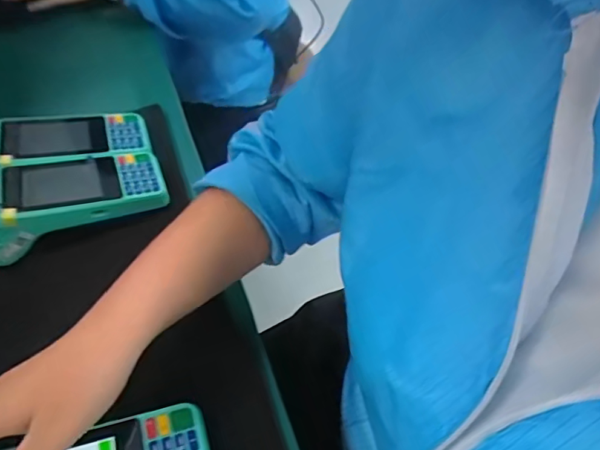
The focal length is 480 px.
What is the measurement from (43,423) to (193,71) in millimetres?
1009

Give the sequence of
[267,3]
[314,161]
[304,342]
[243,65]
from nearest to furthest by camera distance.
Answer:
[314,161] < [304,342] < [267,3] < [243,65]

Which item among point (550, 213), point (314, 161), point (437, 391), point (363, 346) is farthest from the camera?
point (314, 161)

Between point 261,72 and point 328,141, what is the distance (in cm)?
74.4

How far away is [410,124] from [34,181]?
394 millimetres

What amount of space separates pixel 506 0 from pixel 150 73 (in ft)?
3.799

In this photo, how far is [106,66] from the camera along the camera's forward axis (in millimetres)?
1154

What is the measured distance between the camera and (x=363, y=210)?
0.916 ft

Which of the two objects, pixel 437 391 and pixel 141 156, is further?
pixel 141 156

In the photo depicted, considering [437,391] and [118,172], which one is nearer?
[437,391]

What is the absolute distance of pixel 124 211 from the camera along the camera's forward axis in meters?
0.492

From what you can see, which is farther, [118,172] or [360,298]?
[118,172]

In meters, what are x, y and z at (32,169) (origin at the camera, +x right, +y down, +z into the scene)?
(-0.264, -0.055, 0.494)

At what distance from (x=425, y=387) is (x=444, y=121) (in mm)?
127

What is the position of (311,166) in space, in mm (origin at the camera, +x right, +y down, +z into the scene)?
(9, -44, 359)

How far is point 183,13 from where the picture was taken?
2.641 feet

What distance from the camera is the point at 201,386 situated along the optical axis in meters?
0.376

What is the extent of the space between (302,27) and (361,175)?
960mm

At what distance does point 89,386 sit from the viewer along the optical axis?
0.961 feet

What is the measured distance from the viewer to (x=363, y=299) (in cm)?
28.2

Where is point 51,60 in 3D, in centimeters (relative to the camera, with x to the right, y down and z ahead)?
(-54.6, -36.3, 109.1)

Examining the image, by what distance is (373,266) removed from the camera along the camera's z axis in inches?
10.79

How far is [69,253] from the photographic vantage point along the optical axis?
519 mm
